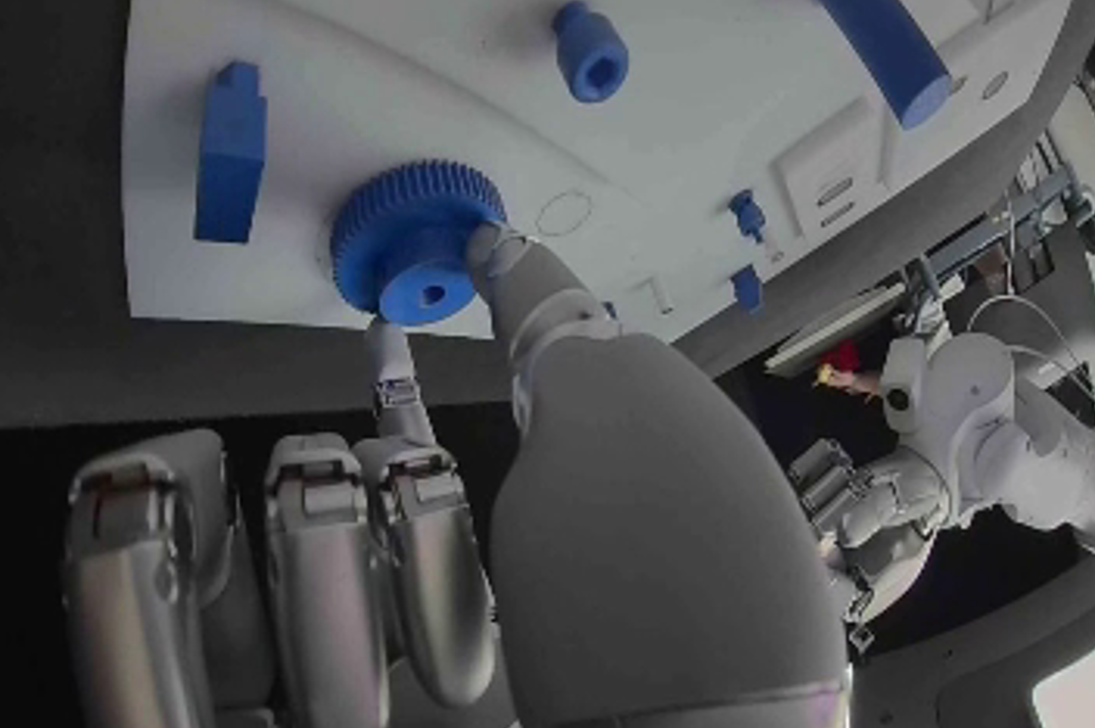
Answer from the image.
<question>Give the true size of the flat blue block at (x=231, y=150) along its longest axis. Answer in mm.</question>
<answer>About 31 millimetres.</answer>
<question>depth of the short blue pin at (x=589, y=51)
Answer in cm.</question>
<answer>That's 6.6 centimetres.</answer>
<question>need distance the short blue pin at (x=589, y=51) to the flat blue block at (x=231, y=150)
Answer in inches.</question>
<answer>It comes to 2.6 inches.</answer>
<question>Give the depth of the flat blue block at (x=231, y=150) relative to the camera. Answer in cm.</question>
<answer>Close to 6.0 centimetres.</answer>
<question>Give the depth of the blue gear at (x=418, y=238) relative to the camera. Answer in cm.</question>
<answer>11.7 centimetres, roughly.</answer>
